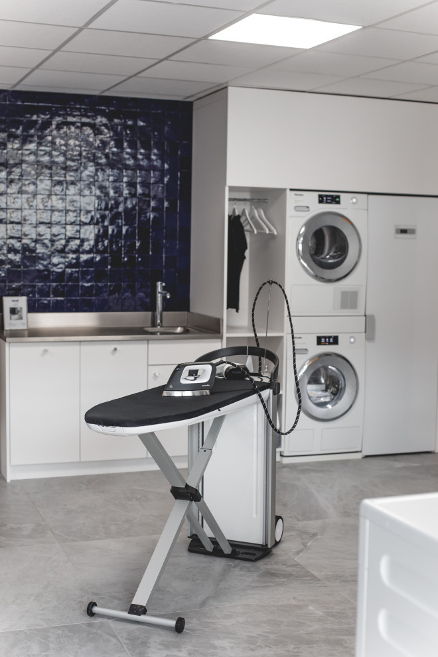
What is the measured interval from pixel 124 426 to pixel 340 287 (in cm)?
294

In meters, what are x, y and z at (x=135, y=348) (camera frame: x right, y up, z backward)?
(-0.54, -0.13, -4.89)

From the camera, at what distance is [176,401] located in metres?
2.95

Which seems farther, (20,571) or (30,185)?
(30,185)

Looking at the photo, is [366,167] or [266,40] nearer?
[266,40]

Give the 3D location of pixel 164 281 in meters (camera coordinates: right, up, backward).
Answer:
(-0.41, 0.35, -5.62)

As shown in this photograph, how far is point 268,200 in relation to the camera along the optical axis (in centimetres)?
530

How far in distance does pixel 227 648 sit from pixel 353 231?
322cm

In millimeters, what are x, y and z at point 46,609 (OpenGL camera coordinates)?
(-681, -1112, -2984)

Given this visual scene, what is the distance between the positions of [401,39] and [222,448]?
2207mm

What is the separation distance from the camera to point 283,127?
4.98m

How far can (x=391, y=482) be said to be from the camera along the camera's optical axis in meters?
4.82

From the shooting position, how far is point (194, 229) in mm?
5582

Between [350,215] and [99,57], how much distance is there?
6.55 feet

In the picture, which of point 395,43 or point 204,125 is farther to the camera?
point 204,125

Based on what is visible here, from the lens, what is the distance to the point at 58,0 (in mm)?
3229

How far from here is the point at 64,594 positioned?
10.2ft

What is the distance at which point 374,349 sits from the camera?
5.35 meters

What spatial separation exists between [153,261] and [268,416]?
2509 millimetres

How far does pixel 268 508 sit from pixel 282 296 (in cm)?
193

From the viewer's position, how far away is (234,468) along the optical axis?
357 centimetres
